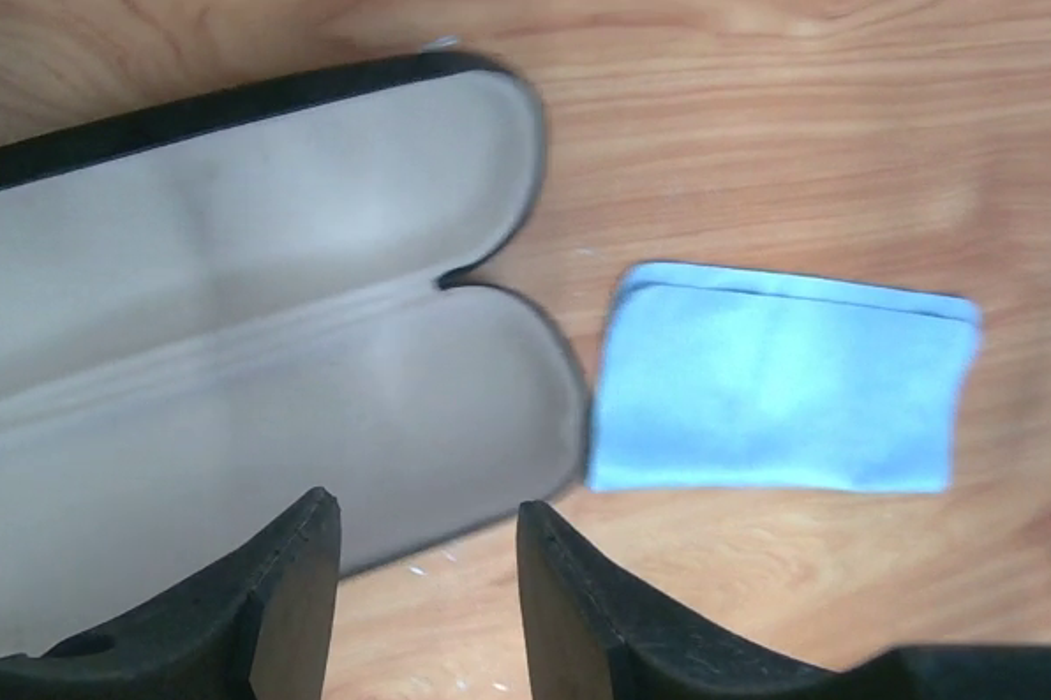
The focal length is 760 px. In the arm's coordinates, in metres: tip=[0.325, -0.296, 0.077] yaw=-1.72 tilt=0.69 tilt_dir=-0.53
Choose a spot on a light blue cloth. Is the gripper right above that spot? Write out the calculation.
Light blue cloth: at (780, 383)
Spot straight below the gripper: (359, 430)
Offset right in the image ≈ 0.135 m
Offset up in the image ≈ 0.008 m
Image right, in the arm's axes = (cos(yaw), sin(yaw)) = (cos(-1.72), sin(-1.72)) = (-0.149, -0.989)
Image up, in the arm's axes = (-sin(yaw), cos(yaw)) = (0.989, -0.149)
Move = offset right × image right + offset up × image up = 0.135 × (-0.149, -0.989) + 0.008 × (0.989, -0.149) = (-0.012, -0.135) m
New position = tip + move = (0.325, -0.296) + (-0.012, -0.135) = (0.313, -0.431) m
Length of the move = √((-0.012)² + (-0.135)²) = 0.136 m
Lined up (within 0.02 m)? 0.136 ≥ 0.02, so no
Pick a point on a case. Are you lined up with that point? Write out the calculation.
Case: at (152, 293)
Spot straight below the gripper: (359, 430)
Offset right in the image ≈ -0.051 m
Offset up in the image ≈ 0.038 m
Image right, in the arm's axes = (cos(yaw), sin(yaw)) = (cos(-1.72), sin(-1.72)) = (-0.149, -0.989)
Image up, in the arm's axes = (-sin(yaw), cos(yaw)) = (0.989, -0.149)
Move = offset right × image right + offset up × image up = -0.051 × (-0.149, -0.989) + 0.038 × (0.989, -0.149) = (0.045, 0.045) m
New position = tip + move = (0.325, -0.296) + (0.045, 0.045) = (0.370, -0.251) m
Length of the move = √(0.045² + 0.045²) = 0.064 m
Lined up (within 0.02 m)? 0.064 ≥ 0.02, so no
